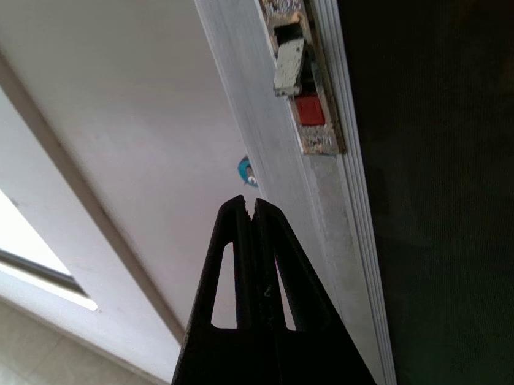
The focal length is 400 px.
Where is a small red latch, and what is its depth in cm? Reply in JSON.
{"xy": [310, 110], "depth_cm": 19.7}
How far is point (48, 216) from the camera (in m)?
1.099
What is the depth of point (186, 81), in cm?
53.1
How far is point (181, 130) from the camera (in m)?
0.607
